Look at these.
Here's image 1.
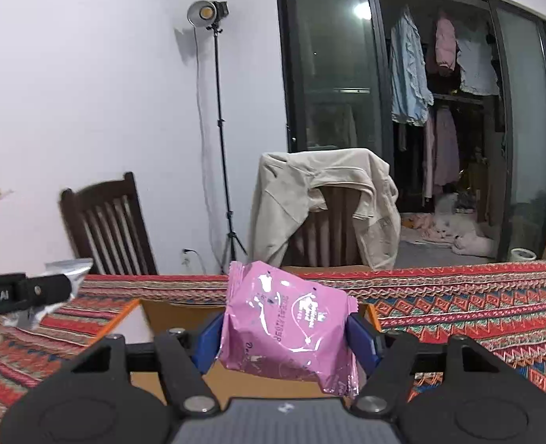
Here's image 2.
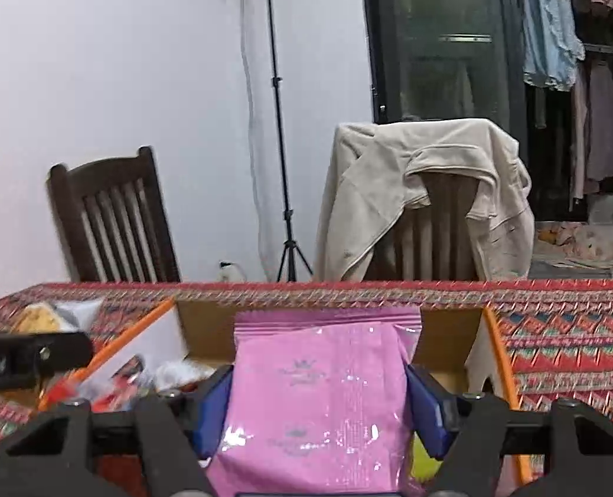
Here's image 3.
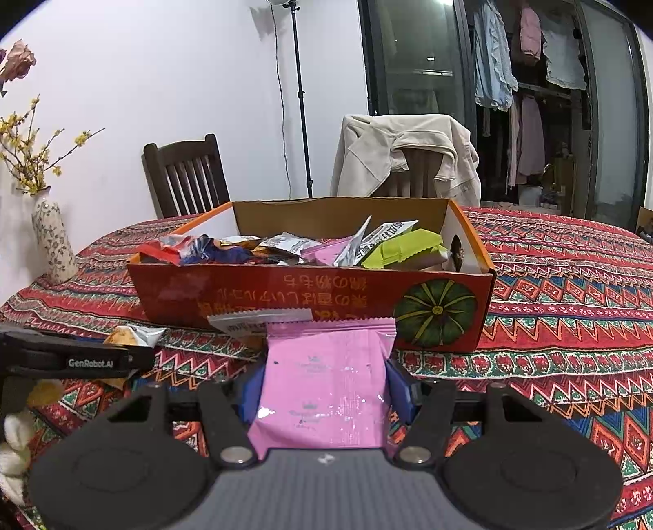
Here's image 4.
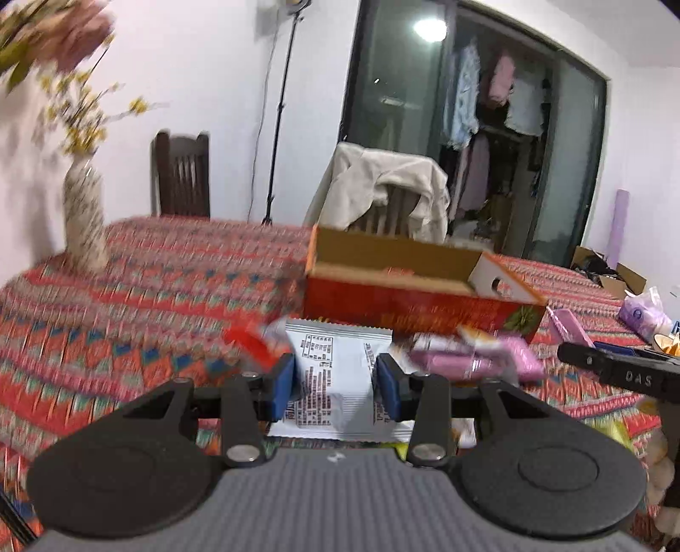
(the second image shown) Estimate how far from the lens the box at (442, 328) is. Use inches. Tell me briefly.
15.4 inches, roughly.
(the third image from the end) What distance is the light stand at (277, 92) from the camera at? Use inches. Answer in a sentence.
I'd say 68.3 inches.
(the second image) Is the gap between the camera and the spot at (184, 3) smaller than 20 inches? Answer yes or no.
No
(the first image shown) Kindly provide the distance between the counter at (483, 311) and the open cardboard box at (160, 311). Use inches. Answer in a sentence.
That's roughly 20.2 inches.
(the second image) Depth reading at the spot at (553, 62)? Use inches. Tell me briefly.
79.1 inches, roughly.
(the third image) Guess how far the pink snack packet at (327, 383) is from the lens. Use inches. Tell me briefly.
Close to 4.9 inches.
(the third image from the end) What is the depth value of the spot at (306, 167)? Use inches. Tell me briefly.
72.8 inches from the camera.
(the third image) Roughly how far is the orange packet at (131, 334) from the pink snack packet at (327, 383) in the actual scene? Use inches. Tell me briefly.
Straight line: 7.6 inches.
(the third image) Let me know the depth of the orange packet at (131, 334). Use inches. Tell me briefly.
Maybe 8.7 inches.
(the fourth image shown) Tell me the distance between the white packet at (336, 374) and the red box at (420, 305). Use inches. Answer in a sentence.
That's roughly 9.5 inches.
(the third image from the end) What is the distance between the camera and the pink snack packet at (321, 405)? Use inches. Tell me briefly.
Maybe 4.7 inches.
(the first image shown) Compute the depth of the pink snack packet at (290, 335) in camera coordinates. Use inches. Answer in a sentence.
That's 4.4 inches.
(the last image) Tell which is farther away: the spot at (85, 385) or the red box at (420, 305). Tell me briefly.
The red box at (420, 305), I'd say.
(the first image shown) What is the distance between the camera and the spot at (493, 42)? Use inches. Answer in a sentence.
That's 72.3 inches.
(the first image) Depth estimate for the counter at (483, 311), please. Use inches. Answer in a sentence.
I'd estimate 14.8 inches.
